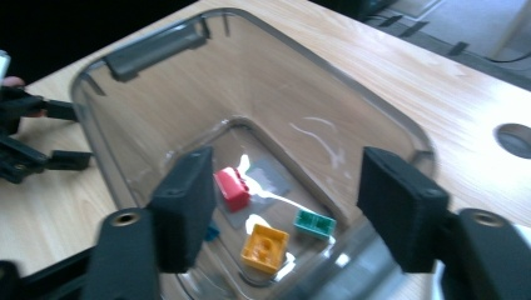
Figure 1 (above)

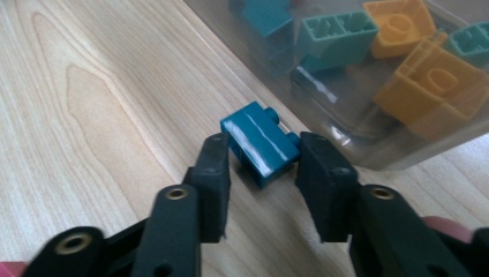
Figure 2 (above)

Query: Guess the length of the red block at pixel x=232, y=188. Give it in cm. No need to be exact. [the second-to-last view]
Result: That's around 4 centimetres.
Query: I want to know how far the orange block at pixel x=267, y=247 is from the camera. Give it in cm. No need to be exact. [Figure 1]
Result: Around 23 centimetres.
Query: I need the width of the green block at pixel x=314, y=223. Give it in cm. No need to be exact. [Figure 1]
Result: Roughly 2 centimetres.
